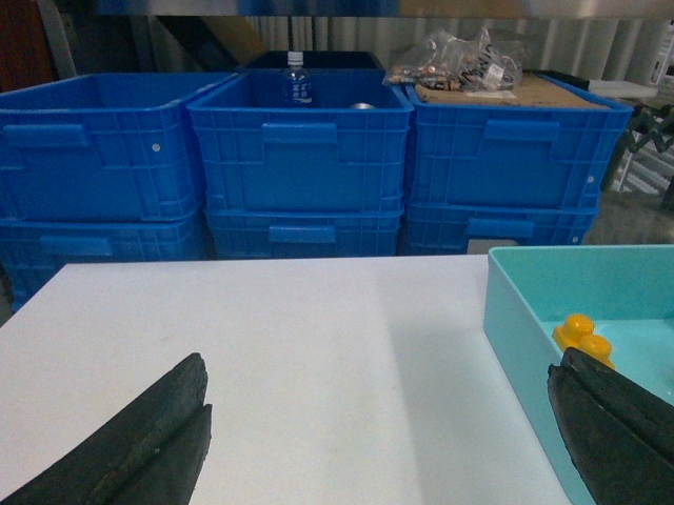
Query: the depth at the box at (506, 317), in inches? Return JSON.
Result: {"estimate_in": 16.4}
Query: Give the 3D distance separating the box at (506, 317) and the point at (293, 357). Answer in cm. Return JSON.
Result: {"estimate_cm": 22.1}
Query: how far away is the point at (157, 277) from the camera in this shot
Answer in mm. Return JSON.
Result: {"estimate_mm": 586}
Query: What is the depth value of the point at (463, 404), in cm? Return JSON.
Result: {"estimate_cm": 39.9}
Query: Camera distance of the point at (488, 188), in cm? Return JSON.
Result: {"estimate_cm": 67.2}
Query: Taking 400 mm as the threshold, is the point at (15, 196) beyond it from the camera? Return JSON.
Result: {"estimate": true}
